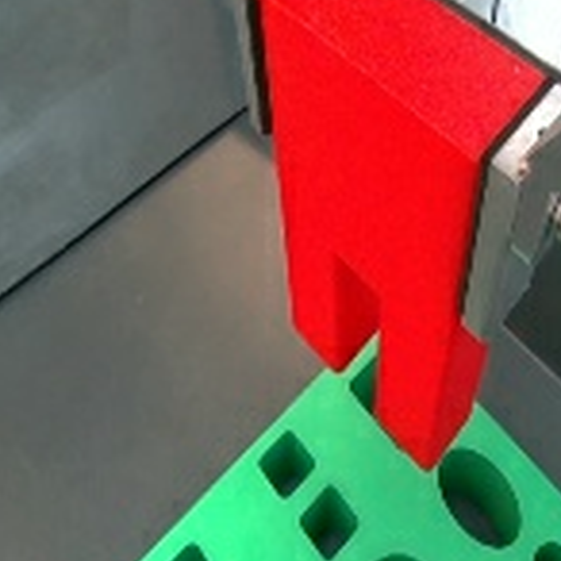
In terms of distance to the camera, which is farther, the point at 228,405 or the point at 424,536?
the point at 228,405

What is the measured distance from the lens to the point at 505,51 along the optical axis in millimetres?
118

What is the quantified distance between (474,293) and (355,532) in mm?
240

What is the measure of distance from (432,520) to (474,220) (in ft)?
0.842

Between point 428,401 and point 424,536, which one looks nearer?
point 428,401

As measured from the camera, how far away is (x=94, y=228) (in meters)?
0.544

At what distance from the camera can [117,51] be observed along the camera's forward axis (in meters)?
0.559

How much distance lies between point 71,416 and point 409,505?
25.5 centimetres

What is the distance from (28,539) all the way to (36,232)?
19.8cm

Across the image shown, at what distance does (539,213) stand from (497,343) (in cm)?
36.7

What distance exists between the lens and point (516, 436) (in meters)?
0.413

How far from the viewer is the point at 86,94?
0.546m

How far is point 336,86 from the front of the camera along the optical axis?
129mm

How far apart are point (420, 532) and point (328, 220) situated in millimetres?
228

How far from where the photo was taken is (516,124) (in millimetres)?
110

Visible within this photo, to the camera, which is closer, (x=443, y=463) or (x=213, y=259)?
(x=443, y=463)

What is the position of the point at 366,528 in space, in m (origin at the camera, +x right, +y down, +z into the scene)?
(0.050, 0.109, 0.342)

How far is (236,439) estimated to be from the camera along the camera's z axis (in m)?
0.434

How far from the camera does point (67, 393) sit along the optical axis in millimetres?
465

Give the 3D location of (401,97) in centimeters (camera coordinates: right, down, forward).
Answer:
(2.3, -2.6, 11.5)

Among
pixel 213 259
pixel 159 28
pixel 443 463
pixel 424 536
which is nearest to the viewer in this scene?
pixel 424 536

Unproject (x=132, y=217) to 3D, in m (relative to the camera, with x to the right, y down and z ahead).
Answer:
(-0.129, -0.041, 0.548)

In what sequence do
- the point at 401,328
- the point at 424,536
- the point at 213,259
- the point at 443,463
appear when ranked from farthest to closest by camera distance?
the point at 213,259
the point at 443,463
the point at 424,536
the point at 401,328
